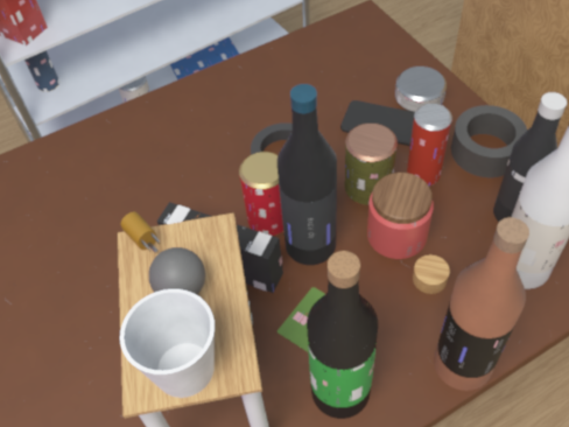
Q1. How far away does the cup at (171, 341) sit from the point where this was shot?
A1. 0.65 m

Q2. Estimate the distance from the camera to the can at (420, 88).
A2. 1.13 m

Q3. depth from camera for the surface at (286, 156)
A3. 0.82 m

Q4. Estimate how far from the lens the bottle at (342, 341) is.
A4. 0.67 m

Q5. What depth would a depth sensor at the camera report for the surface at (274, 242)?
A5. 0.89 m

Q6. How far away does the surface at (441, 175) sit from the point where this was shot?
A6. 1.06 m

